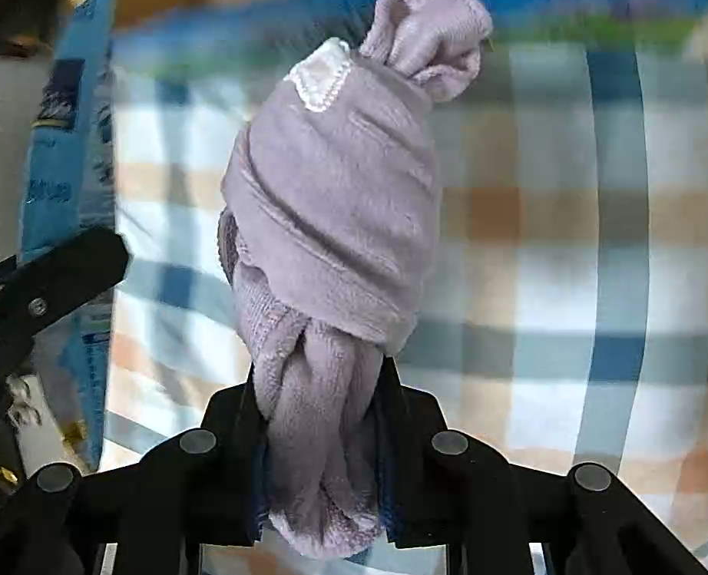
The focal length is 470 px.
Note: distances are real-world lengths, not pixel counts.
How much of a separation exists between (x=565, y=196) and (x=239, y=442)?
0.696 ft

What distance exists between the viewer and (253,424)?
0.091 m

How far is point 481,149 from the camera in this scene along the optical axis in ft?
0.803

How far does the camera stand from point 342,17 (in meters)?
0.185

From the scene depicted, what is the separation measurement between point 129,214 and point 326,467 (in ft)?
1.033

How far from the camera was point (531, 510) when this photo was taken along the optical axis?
2.78 inches

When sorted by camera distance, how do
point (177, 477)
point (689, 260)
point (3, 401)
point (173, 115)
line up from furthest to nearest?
point (173, 115) → point (689, 260) → point (3, 401) → point (177, 477)

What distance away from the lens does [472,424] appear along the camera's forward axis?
0.264 metres

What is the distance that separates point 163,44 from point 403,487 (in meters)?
0.244

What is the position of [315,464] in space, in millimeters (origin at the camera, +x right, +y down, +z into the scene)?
(-7, 37, 95)

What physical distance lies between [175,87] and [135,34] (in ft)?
0.396

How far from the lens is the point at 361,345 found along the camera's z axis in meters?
0.097

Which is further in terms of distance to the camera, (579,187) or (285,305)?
(579,187)

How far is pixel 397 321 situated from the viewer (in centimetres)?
9.8

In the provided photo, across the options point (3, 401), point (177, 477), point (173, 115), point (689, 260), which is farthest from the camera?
point (173, 115)

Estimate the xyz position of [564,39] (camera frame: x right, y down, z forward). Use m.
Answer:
(0.113, -0.125, 0.205)

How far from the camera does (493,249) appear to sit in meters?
0.250

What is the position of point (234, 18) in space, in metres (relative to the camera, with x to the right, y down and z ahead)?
(-0.053, -0.121, 0.185)

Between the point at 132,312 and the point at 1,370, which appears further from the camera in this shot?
the point at 132,312

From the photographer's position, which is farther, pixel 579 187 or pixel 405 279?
pixel 579 187

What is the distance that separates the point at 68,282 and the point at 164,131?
242 millimetres

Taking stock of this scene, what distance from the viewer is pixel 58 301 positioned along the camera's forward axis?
0.376 feet

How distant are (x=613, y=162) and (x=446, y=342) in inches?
5.35
